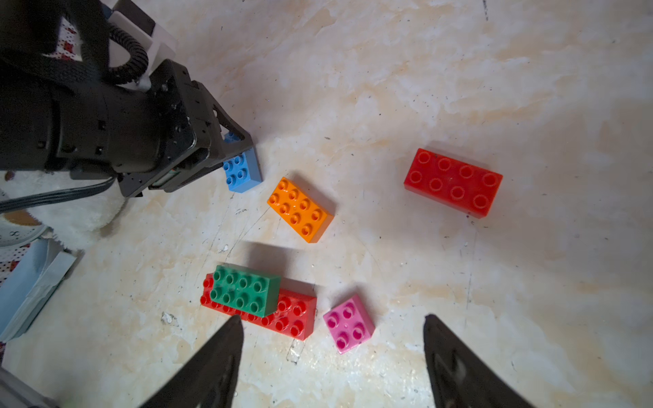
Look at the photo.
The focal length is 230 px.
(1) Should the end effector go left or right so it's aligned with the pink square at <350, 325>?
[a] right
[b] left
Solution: a
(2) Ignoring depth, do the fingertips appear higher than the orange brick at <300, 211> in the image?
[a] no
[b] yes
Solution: a
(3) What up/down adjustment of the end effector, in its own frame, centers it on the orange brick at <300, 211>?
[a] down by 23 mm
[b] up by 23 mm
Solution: a
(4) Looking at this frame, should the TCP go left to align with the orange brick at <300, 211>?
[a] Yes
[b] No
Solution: a
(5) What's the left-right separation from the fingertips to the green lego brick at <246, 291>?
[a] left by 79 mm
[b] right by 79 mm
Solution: a
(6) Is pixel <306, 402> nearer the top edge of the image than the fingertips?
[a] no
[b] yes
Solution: a
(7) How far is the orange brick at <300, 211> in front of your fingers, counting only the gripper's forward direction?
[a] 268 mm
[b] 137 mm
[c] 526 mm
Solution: b
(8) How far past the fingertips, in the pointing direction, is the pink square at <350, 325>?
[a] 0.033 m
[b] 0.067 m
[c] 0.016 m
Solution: b
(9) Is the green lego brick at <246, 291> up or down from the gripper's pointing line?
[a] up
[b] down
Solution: b
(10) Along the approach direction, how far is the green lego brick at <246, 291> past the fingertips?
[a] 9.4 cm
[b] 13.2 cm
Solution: a
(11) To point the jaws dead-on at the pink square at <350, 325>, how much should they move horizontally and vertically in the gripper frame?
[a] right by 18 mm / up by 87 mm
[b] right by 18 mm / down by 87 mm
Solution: b
